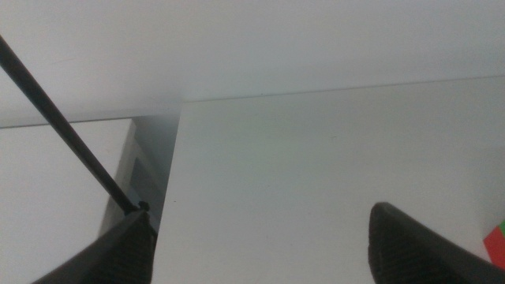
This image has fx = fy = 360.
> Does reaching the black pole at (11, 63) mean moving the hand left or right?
left
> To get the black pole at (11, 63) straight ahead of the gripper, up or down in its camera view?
up
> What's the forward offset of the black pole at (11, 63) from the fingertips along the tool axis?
25 cm
